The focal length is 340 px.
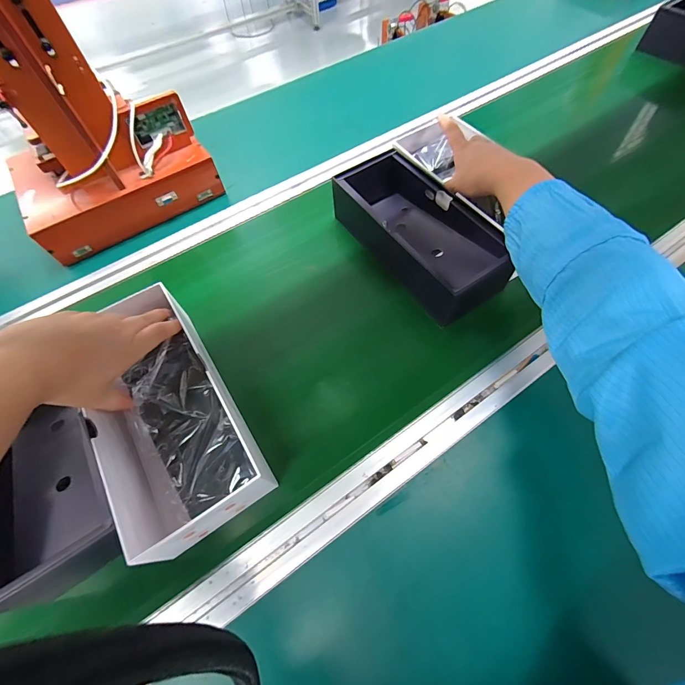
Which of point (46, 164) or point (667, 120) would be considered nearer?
point (46, 164)

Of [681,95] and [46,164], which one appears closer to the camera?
[46,164]

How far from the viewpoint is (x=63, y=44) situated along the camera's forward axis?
0.395m

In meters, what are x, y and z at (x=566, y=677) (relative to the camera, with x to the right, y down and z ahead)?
(0.184, 0.274, 0.277)

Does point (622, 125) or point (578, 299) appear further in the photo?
point (622, 125)

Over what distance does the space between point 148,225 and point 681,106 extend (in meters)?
1.271

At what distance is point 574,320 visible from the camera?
11.33 inches

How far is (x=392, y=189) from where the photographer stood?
55.5cm

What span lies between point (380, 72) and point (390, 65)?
4.4cm

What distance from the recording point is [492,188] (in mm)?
413

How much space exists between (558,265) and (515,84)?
1.944ft

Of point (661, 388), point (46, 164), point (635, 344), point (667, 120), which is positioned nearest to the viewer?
point (661, 388)

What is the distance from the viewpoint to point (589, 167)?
4.019 ft

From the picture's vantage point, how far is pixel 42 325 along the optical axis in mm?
273

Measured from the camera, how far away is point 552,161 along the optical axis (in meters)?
1.331

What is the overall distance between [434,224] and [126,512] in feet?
1.576

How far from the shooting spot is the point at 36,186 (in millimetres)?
510

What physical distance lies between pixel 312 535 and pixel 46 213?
21.84 inches

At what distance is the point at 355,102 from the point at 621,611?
967mm

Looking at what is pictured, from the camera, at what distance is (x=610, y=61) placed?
957mm

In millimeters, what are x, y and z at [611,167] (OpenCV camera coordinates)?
(943, -613, 1188)

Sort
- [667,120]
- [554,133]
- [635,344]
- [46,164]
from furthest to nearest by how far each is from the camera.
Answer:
[554,133], [667,120], [46,164], [635,344]

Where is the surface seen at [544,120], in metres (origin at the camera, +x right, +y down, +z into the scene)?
(0.747, -0.819, 1.251)
